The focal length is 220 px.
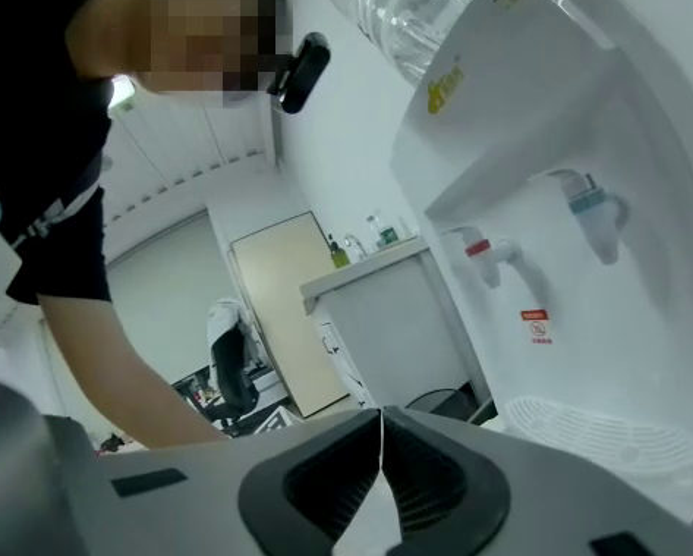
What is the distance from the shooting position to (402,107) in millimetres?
619

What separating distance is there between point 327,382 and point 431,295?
4.296ft

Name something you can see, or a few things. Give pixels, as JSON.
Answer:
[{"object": "dispenser", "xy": [572, 144]}]

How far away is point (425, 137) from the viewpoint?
0.656 feet

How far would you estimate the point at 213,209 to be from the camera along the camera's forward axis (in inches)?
93.60

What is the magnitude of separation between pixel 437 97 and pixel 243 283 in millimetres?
2061

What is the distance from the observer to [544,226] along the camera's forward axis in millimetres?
144

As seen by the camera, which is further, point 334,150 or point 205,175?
point 205,175

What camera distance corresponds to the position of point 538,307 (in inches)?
6.87

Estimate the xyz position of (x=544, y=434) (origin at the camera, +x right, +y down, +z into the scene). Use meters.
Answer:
(0.209, 0.170, 0.146)

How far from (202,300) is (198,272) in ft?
1.08

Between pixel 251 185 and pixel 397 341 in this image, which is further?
pixel 251 185

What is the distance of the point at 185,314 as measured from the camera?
226.7cm

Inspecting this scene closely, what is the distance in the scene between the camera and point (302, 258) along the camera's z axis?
205.3 cm

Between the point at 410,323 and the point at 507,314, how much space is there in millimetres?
515

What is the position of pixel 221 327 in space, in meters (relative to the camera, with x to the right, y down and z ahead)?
(-0.903, 0.341, 1.502)

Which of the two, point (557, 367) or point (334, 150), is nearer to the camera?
point (557, 367)

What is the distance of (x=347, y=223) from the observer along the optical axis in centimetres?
148.3
